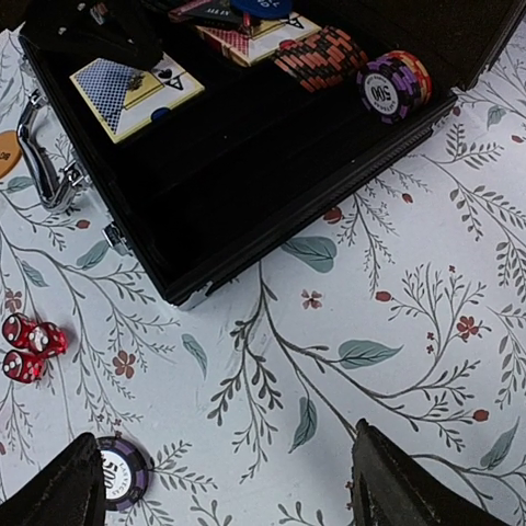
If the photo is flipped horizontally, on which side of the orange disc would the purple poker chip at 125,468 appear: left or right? Left.
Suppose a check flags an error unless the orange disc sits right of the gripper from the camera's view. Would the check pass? No.
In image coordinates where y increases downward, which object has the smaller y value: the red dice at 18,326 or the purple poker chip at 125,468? The red dice.
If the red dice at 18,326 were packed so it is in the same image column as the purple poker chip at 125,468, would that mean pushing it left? No.
